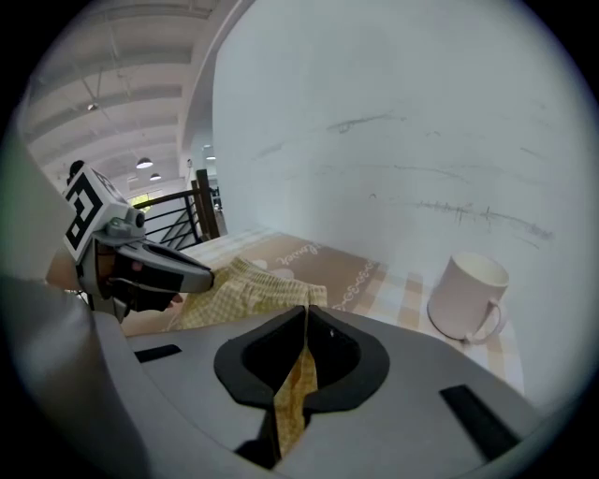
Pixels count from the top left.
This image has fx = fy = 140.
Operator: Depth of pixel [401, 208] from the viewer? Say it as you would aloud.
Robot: nine inches
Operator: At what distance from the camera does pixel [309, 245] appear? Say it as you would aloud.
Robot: fifteen inches
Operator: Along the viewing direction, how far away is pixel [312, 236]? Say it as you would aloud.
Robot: sixteen inches
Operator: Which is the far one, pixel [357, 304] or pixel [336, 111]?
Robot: pixel [336, 111]
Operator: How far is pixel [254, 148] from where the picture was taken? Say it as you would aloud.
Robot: eighteen inches
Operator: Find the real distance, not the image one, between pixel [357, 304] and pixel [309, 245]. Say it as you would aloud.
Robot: eight inches
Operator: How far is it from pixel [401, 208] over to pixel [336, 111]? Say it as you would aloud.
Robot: nine inches
